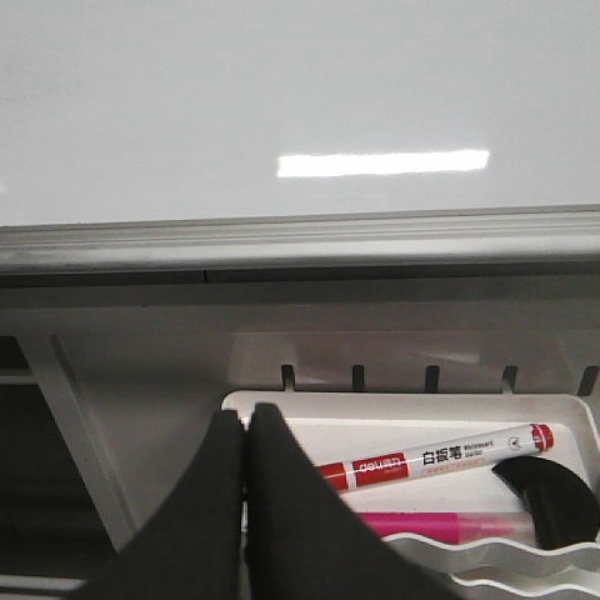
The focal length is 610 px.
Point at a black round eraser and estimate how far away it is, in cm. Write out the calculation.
Position in the image: (551, 500)
Opposite edges: (528, 457), (579, 542)
Apparent span = √((579 - 528)² + (542 - 457)²) = 99 px
Real span ≈ 5.0 cm
Depth = focal length × real span / apparent span = 610 × 5.0 / 99 = 30.8 cm
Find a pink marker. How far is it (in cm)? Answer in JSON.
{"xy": [445, 525], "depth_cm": 30.2}
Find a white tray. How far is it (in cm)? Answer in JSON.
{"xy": [408, 406], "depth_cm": 35.2}
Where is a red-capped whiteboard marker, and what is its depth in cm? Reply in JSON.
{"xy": [439, 458], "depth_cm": 33.0}
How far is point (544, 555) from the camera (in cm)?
27.6
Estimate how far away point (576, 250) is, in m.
0.230
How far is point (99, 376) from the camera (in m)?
0.369
